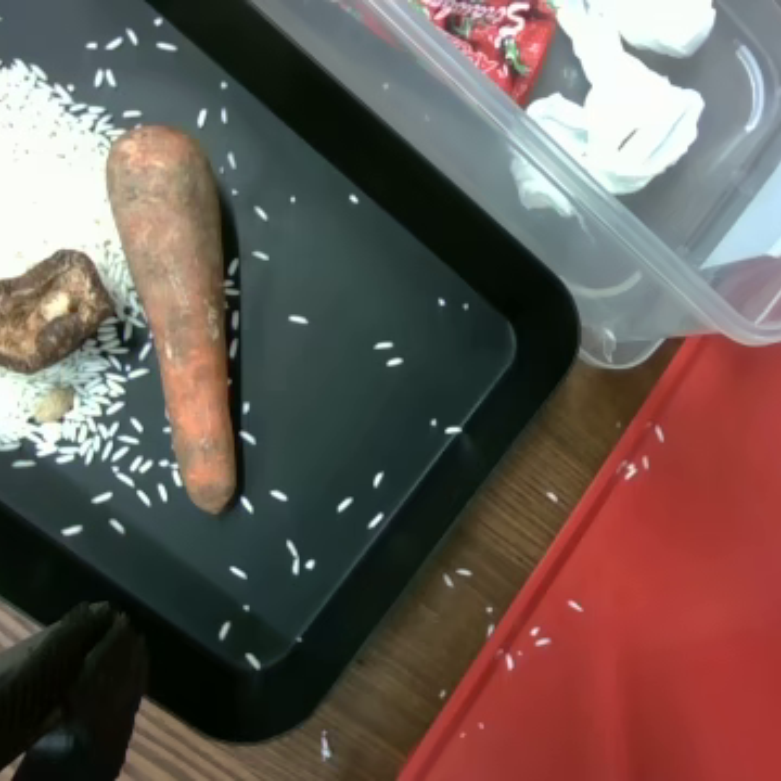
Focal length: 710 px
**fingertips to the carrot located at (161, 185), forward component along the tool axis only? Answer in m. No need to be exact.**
0.15 m.

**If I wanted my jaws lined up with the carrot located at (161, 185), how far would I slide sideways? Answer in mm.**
Left: 99 mm.

